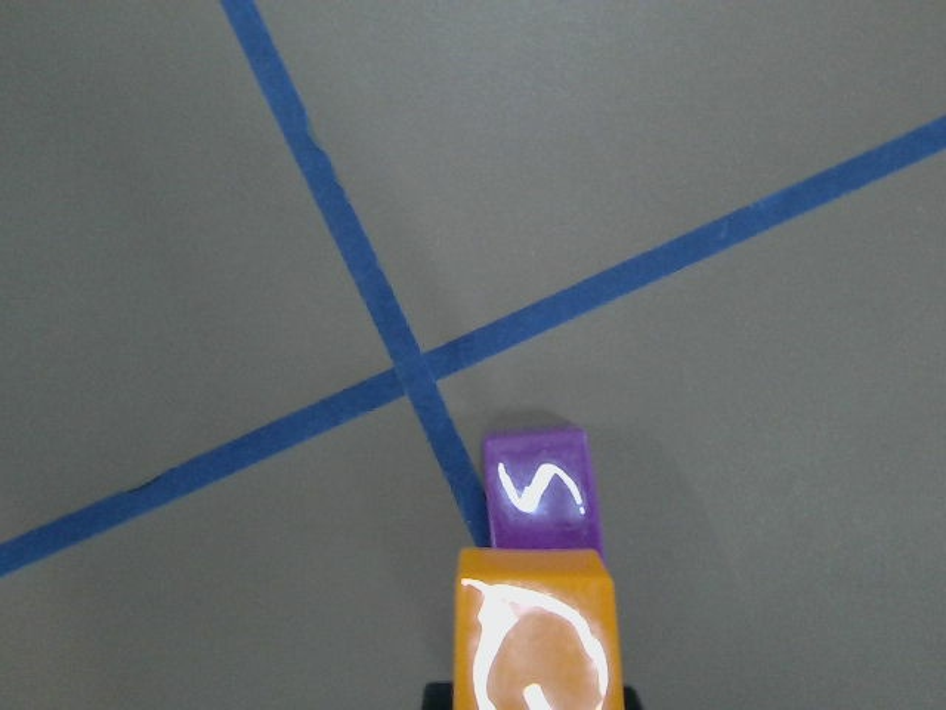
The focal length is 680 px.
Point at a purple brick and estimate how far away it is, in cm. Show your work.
Pixel: (541, 493)
Endpoints: (487, 499), (596, 488)
Apparent size = sqrt((596 - 487)^2 + (499 - 488)^2) = 110 px
Actual size ≈ 3.1 cm
Depth = focal length * actual size / apparent size = 680 * 3.1 / 110 = 19.2 cm
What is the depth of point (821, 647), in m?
0.22
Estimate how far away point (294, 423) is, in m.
0.22
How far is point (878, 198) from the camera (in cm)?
22.1
